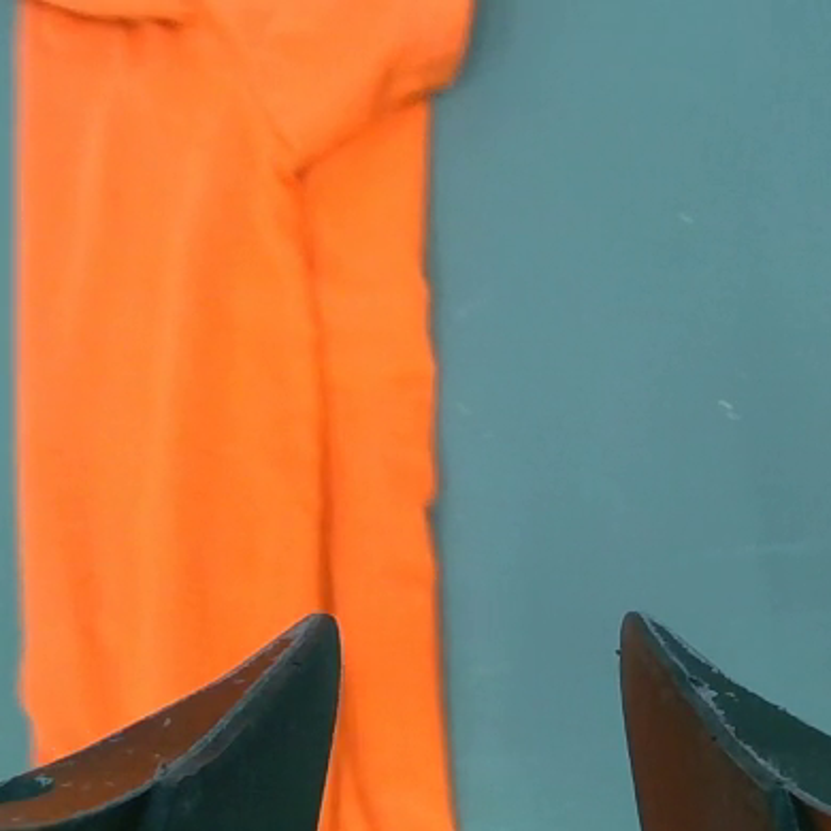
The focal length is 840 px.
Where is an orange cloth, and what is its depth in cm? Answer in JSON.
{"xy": [226, 363], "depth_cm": 35.8}
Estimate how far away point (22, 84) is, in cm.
39.0
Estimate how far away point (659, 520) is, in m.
0.34
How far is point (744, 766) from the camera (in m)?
0.08
